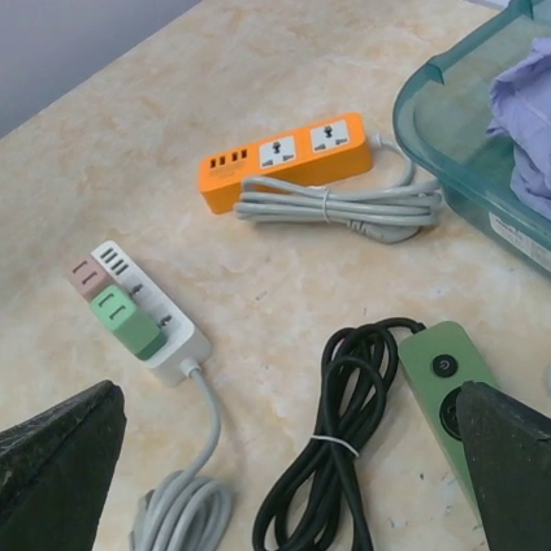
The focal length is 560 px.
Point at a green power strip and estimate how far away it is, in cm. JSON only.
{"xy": [441, 358], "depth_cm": 35.5}
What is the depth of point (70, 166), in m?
0.66
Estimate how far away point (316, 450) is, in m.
0.35
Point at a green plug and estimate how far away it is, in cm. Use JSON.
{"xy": [124, 317], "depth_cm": 38.8}
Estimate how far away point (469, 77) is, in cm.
44.0
